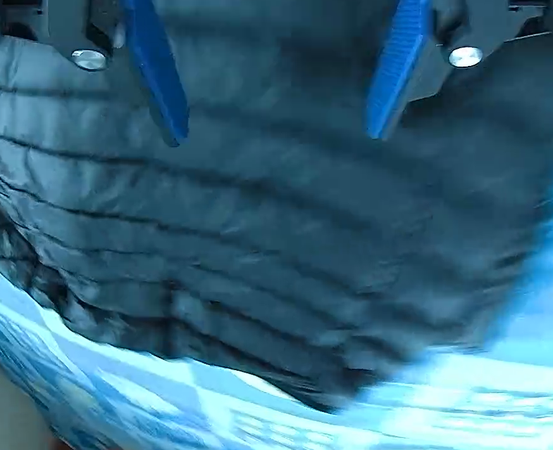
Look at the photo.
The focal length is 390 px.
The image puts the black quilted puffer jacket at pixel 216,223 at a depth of 18.3 centimeters.
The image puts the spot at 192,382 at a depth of 46.6 centimeters.
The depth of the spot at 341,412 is 40.4 centimeters.
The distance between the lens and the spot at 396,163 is 13.7 centimeters.
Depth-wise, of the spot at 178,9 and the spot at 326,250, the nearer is the spot at 178,9.
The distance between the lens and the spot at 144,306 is 24.7 centimeters.
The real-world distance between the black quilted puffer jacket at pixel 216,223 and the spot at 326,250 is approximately 5.3 centimeters.
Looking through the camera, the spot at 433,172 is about 13.5 centimeters away.
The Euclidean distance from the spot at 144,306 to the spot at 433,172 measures 19.9 centimeters.
